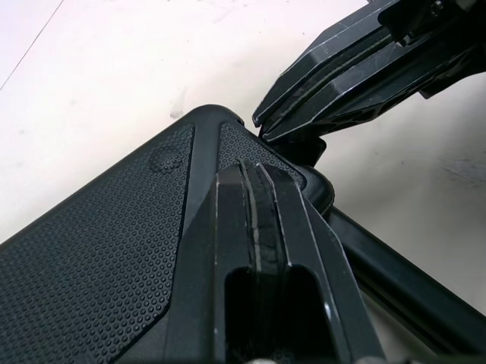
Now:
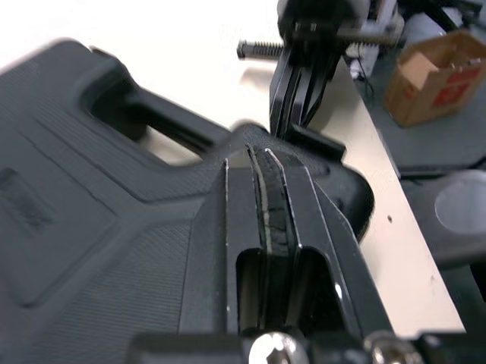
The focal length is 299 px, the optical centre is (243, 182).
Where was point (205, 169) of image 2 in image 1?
moved
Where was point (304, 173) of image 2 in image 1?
on the gripper
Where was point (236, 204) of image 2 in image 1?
on the gripper
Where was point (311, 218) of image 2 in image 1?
on the gripper
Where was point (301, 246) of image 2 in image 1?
on the gripper
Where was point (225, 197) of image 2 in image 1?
on the gripper
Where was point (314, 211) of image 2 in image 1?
on the gripper
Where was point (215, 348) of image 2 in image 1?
on the gripper
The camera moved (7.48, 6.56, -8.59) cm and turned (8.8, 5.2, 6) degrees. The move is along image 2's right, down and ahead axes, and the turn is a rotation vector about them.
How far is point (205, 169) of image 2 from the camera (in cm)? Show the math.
Same point in image 1: it moved, so can't triangulate
Estimated depth ≈ 13.7 cm
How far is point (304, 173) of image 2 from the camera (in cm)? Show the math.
Same point in image 1: it moves with the camera, so can't triangulate
Estimated depth ≈ 7.2 cm
